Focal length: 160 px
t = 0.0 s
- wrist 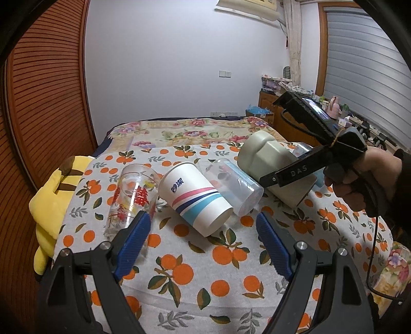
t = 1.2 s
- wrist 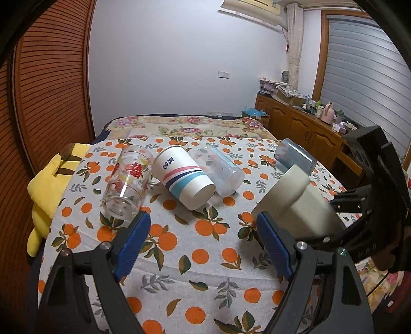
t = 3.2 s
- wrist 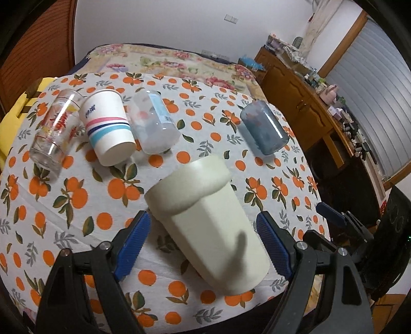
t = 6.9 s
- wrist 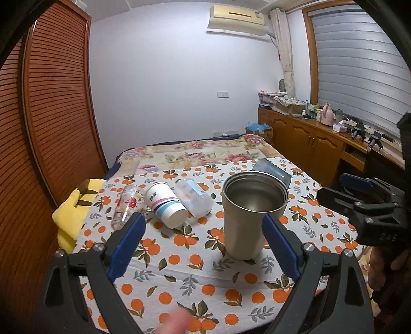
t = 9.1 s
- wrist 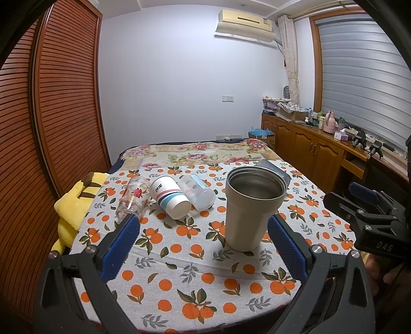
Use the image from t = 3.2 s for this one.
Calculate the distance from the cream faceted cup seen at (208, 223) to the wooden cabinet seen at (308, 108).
about 157.2 cm
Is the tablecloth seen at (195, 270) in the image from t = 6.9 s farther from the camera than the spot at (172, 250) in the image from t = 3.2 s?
yes
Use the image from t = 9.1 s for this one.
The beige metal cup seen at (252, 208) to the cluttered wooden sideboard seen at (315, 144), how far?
about 161.7 cm
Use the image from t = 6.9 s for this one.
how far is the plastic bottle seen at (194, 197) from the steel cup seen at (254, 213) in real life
about 17.4 cm
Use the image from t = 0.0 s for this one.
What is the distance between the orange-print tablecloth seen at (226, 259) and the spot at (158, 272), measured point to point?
about 8.2 cm
